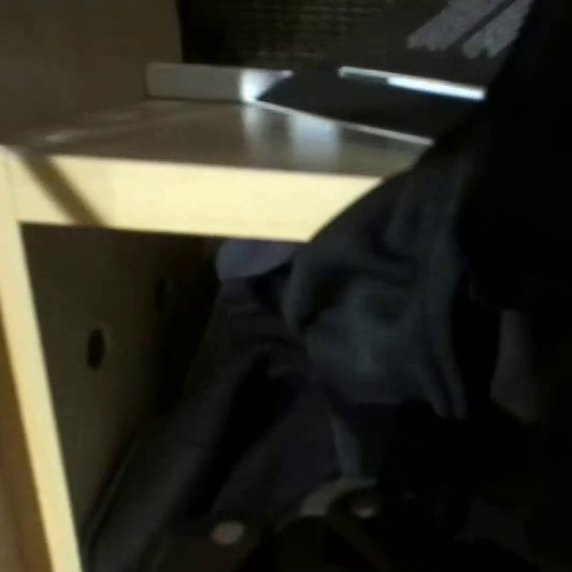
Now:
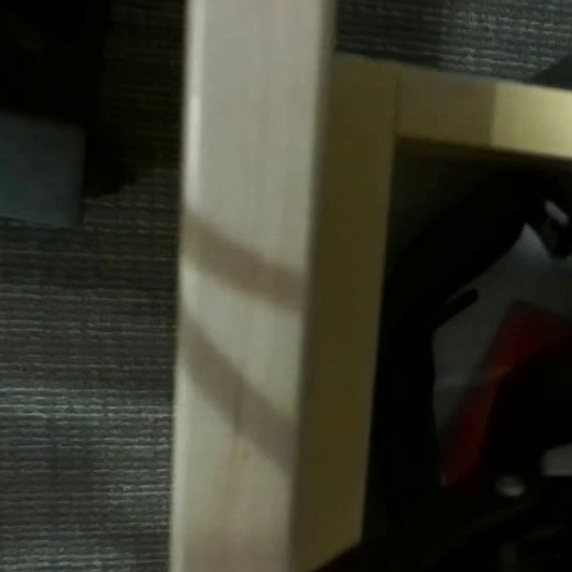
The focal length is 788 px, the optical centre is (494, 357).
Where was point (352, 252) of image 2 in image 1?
[2, 336]
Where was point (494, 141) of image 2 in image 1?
[117, 224]
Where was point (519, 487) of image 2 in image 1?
on the gripper
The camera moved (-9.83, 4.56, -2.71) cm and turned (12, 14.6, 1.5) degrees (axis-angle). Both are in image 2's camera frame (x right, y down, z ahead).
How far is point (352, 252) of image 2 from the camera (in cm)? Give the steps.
Same point in image 1: (2, 336)
Lens distortion: small
Without the rotation = (2, 336) rotated by (-12, -14.6, -1.5) degrees = (-353, 538)
Shift in x = -353 - 352 = -705 px
Pixels from centre = -353 - 494 = -847 px
Depth = (focal length * move right - pixels from centre * move ahead) / shift = (788 * (-9.83) - (-847) * (-2.71)) / (-705) = (-7746.04 - 2295.37) / (-705) = -10041.41 / (-705) = 14.2 cm
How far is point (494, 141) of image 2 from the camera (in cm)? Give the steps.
Same point in image 1: (117, 224)
Lens distortion: small
Without the rotation = (117, 224) rotated by (-12, -14.6, -1.5) degrees = (-166, 397)
Shift in x = -166 - 494 = -660 px
Pixels from centre = -166 - 494 = -660 px
Depth = (focal length * move right - pixels from centre * move ahead) / shift = (788 * (-9.83) - (-660) * (-2.71)) / (-660) = (-7746.04 - 1788.6) / (-660) = -9534.64 / (-660) = 14.4 cm
